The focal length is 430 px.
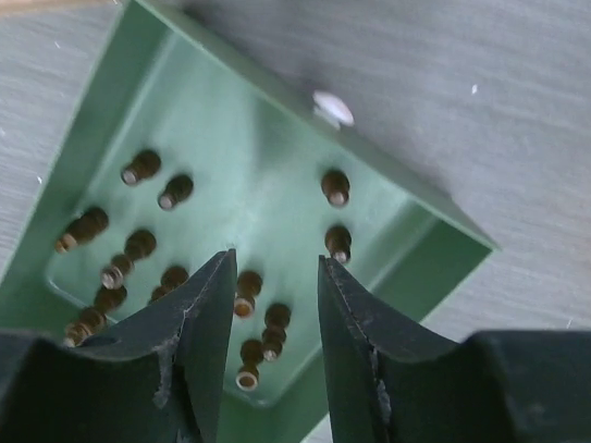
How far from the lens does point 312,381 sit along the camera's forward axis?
267mm

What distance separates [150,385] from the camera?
0.056 meters

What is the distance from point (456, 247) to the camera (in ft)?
0.703

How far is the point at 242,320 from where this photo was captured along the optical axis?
27.5 centimetres

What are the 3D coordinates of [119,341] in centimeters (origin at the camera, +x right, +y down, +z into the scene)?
(-3.1, 2.1, 7.3)

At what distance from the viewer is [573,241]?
9.80 inches

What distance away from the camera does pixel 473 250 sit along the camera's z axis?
200 millimetres

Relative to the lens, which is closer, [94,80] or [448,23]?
[94,80]

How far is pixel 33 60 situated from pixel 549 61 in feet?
0.880

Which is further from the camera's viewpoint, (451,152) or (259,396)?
(259,396)

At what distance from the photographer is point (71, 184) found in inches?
8.51

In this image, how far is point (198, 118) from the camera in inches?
9.01

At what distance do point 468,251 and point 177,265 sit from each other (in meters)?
0.166

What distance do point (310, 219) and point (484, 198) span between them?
98 mm

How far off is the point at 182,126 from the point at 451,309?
0.195 meters

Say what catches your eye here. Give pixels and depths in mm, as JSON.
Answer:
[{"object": "square green plastic tray", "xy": [259, 139], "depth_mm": 232}]

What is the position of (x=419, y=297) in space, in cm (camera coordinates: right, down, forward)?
(6.3, 3.9, 21.8)

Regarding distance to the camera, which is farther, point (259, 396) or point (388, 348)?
point (259, 396)
